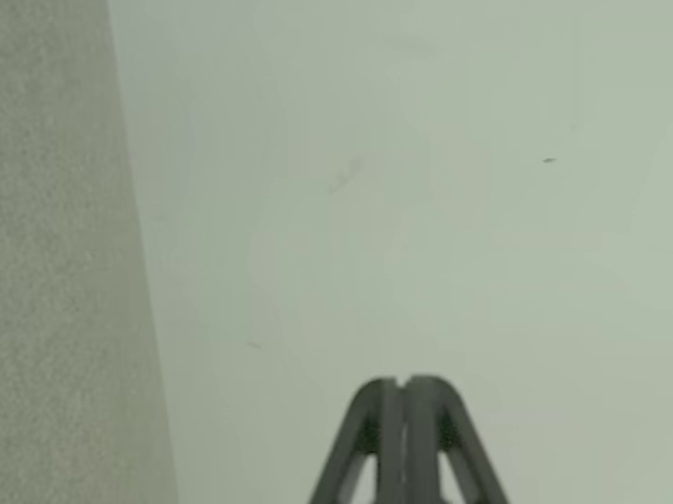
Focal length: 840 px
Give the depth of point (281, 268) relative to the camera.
The depth is 71.0 cm.
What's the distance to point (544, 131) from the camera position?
Point (544, 131) sits about 66.0 cm away.
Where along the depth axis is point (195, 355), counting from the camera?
It's roughly 74.8 cm from the lens.
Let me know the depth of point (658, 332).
Its depth is about 72.9 cm.
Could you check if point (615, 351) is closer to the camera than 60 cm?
no
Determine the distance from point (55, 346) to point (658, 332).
They're about 59.0 cm apart.
